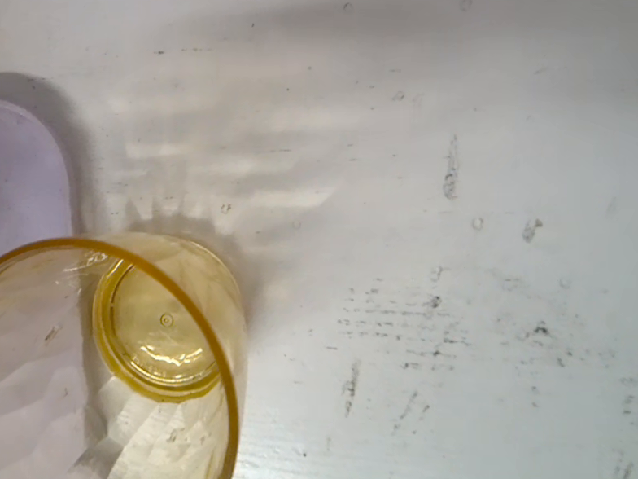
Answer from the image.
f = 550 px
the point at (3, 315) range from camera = 14 centimetres
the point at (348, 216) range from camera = 21 centimetres
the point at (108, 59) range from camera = 20 centimetres
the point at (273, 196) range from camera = 21 centimetres
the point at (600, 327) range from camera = 22 centimetres
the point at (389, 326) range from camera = 22 centimetres
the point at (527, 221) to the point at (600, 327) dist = 4 centimetres
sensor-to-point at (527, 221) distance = 21 centimetres
